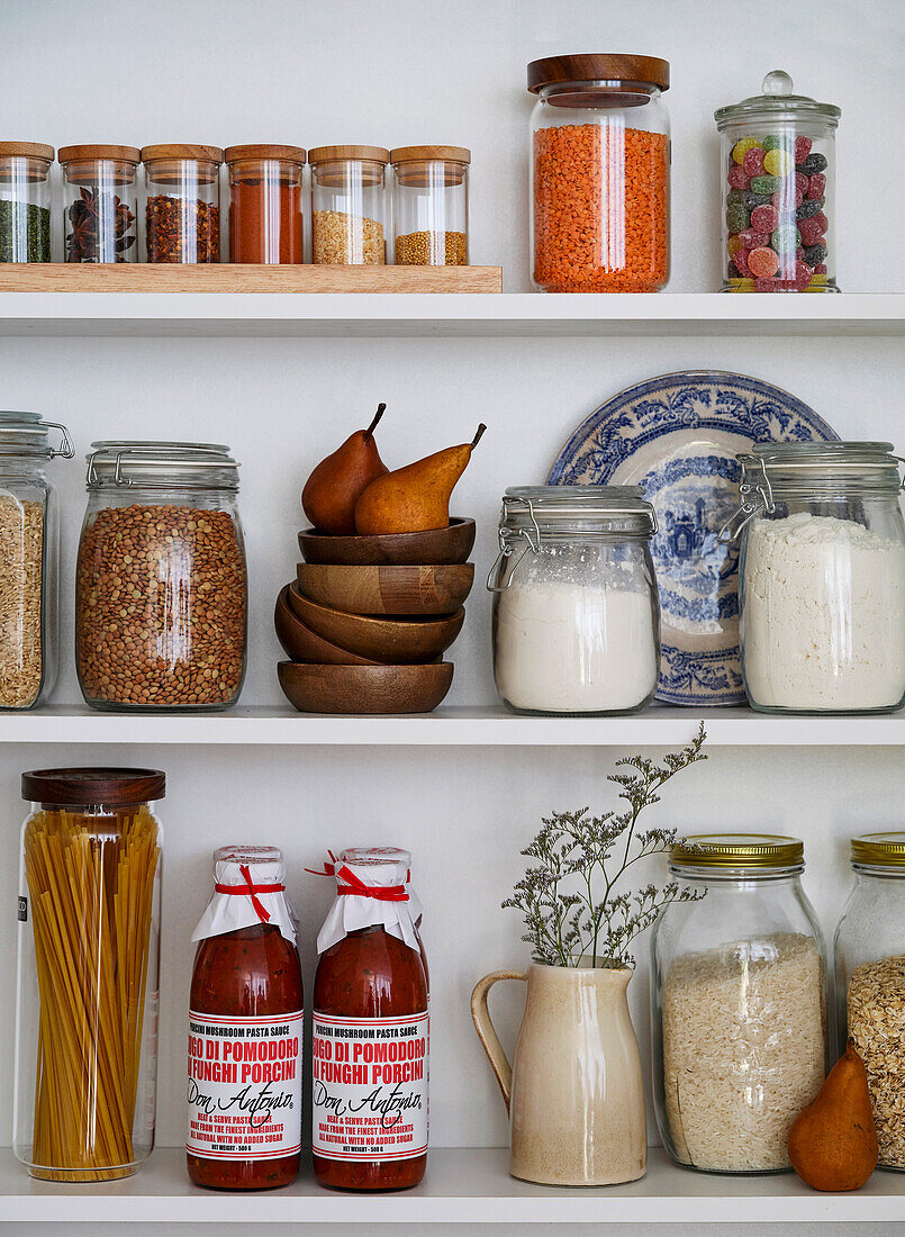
**Checking: how far is the tomato sauce bottle near (371, 1030) from my camera right now in metres? Answer in a sentence.**
I'd estimate 1.41 m.

**Along the viewing direction, how far away is pixel (648, 390) in metres? Tell me briefly.**
1.55 m from the camera.

**Where along the depth axis is the blue and white decorative plate, counting from the camera in metres? Tell me briefly.**
Close to 1.54 m.

**How far does the tall glass jar of spaghetti near (87, 973) lie from the point of view of this shot in metres? Answer in a sentence.**
It's roughly 1.42 m from the lens.

**Find the distance between the glass jar with gold lid near (736, 1002) and the camera. (in metres) Tell me briefly.**
About 1.43 m from the camera.

**At what distance from the camera does pixel (346, 289) appear in metres? Tell me briefly.**
Around 1.44 m.

**Depth to pixel (792, 303), please. (in metres) Tell me briefly.**
1.43 m from the camera.

**distance camera pixel (802, 793)
(in metres) Tell me briefly.**
Somewhere near 1.56 m.

